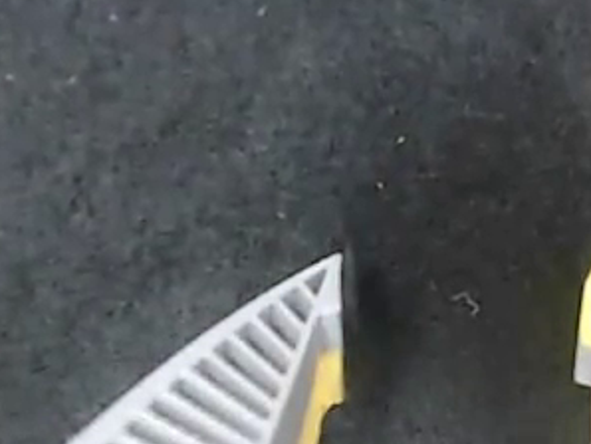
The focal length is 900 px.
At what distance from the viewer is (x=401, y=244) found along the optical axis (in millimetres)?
124

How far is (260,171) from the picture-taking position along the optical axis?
123 millimetres

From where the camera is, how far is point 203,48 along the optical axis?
0.119m

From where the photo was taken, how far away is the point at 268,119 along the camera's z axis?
0.396 feet

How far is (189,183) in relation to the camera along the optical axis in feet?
0.406

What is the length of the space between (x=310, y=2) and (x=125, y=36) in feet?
0.080

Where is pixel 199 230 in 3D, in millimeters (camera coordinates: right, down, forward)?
(-13, 1, 125)

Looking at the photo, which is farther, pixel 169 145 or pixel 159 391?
pixel 169 145

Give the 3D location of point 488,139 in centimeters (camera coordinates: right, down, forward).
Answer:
(2.6, -1.1, 11.9)

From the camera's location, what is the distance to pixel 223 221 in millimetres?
125

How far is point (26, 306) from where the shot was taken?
130mm

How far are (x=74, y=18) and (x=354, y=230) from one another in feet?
0.151

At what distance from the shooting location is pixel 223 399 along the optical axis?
3.91 inches

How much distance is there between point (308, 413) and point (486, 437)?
3.6cm

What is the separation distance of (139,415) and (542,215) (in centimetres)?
5.8

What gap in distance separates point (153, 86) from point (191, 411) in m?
0.045

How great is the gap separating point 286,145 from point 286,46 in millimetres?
13

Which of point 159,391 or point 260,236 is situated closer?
point 159,391

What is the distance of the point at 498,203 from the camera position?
4.77 inches

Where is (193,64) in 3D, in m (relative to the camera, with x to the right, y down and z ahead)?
(-0.013, -0.021, 0.120)
